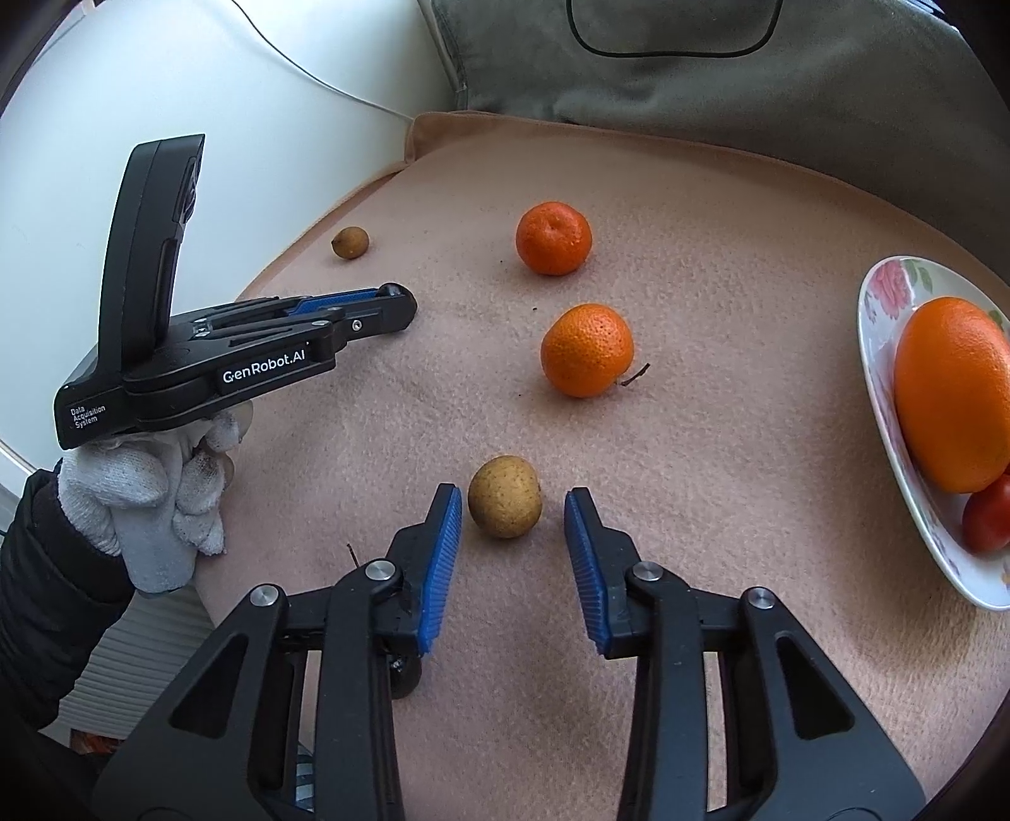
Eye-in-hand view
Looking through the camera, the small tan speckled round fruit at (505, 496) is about 12cm away.
